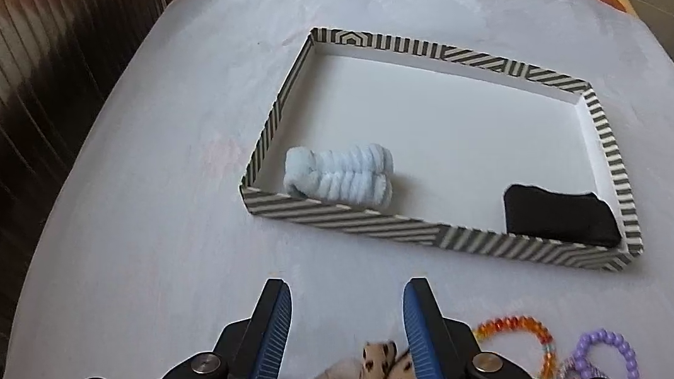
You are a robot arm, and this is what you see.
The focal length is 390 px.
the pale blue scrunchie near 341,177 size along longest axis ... 0.078 metres.
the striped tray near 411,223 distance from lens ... 0.265 metres.
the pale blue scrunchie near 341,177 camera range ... 0.284 metres.
